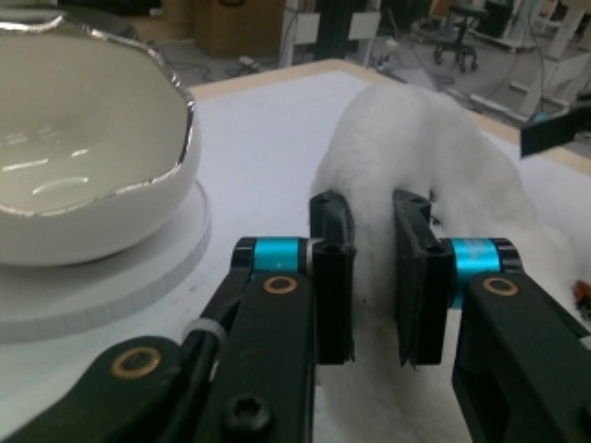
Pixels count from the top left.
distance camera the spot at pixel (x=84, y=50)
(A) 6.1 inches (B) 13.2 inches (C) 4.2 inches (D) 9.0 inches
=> D
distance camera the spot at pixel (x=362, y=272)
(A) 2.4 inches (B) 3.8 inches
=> B
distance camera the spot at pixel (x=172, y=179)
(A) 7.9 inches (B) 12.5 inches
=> A
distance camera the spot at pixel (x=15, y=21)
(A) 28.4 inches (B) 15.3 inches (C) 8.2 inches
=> C
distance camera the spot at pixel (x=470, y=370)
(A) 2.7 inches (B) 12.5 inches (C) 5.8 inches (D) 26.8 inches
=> A
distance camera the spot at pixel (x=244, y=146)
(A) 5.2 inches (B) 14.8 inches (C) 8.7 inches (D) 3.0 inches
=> B
